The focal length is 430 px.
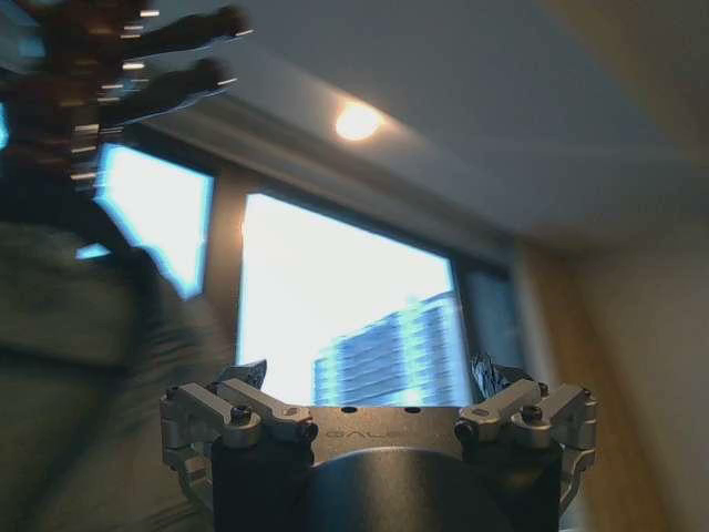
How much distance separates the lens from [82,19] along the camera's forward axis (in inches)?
15.28

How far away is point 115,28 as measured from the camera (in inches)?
15.98

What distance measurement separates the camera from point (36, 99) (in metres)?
0.34

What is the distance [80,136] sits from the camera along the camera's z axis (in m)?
0.34

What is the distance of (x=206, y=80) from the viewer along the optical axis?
1.176 ft

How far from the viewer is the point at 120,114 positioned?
14.24 inches

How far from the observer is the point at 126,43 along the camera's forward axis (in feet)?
1.32

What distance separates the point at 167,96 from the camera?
357 mm

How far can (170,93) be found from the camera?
1.169 feet
